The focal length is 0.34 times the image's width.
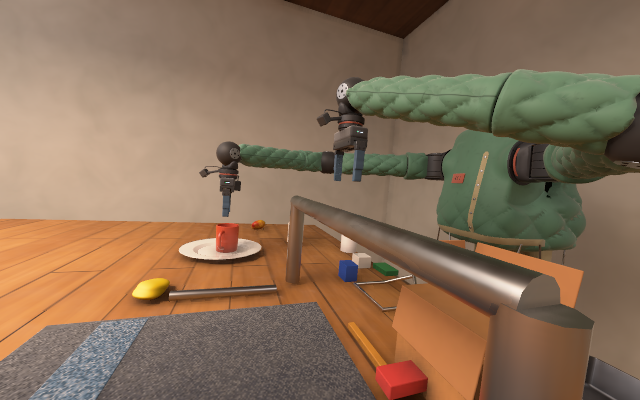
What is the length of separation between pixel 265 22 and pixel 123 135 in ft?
5.955

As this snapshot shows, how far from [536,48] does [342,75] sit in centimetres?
176.9

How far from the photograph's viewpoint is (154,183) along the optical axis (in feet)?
7.682

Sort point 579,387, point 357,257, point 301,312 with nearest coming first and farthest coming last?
point 579,387
point 301,312
point 357,257

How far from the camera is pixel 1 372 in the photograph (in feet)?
1.009

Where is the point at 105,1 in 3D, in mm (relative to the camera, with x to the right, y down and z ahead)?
(-1887, -1746, 2102)

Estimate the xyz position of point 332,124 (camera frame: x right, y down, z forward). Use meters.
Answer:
(0.150, -0.904, 2.862)

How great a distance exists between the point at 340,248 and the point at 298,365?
67.5 centimetres

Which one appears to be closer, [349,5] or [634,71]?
[634,71]

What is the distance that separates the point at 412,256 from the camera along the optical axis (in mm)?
195

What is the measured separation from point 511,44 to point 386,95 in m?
2.088

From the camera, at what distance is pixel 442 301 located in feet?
1.100

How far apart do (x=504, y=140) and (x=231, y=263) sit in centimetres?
103.3

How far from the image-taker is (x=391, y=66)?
3.041m

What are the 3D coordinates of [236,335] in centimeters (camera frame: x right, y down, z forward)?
(-14.5, 23.5, 41.5)

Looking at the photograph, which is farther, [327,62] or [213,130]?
[327,62]

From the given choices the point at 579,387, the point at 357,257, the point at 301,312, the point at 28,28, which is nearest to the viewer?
the point at 579,387

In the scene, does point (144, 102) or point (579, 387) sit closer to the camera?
point (579, 387)

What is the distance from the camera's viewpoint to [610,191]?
4.209 ft

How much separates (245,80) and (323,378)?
2.766m

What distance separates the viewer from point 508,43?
5.987 feet

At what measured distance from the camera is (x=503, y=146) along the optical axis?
0.845 metres

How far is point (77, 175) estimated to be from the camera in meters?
2.149
